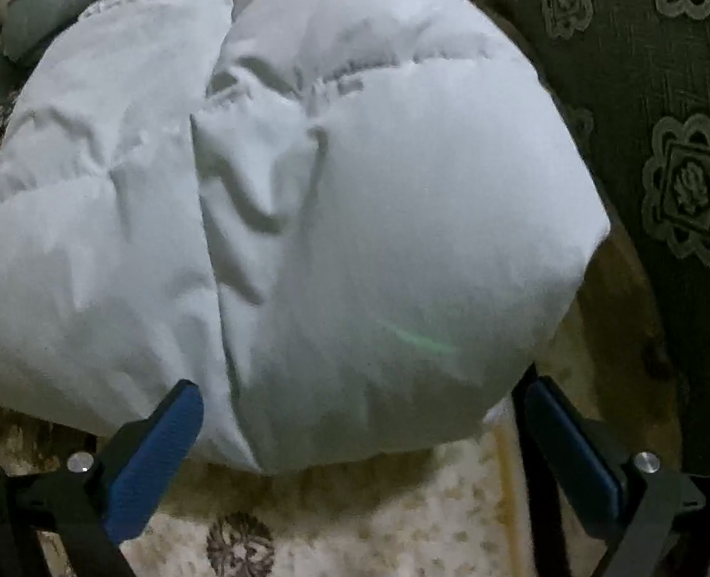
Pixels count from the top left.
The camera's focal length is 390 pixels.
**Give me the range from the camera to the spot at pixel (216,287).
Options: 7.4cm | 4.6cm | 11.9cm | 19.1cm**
11.9cm

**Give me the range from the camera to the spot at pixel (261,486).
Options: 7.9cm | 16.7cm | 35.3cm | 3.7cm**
16.7cm

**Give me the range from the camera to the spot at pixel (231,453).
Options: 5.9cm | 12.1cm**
12.1cm

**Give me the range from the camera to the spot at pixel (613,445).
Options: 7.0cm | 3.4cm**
7.0cm

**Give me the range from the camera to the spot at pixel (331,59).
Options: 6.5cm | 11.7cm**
11.7cm

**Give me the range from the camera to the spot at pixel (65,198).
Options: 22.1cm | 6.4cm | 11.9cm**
11.9cm

